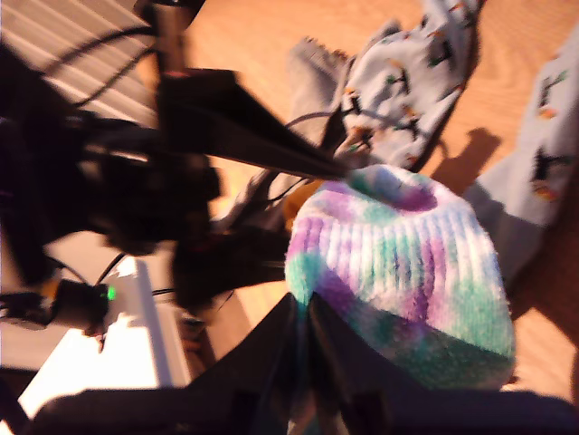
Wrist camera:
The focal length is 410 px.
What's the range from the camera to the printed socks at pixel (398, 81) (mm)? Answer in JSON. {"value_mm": 302}
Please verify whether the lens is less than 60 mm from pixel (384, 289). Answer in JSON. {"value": false}
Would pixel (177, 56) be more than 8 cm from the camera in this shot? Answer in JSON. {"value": true}
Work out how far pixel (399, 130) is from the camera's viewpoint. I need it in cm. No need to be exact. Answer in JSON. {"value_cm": 30}
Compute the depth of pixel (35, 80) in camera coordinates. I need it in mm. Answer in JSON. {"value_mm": 203}
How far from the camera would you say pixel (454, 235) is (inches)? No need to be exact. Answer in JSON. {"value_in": 6}
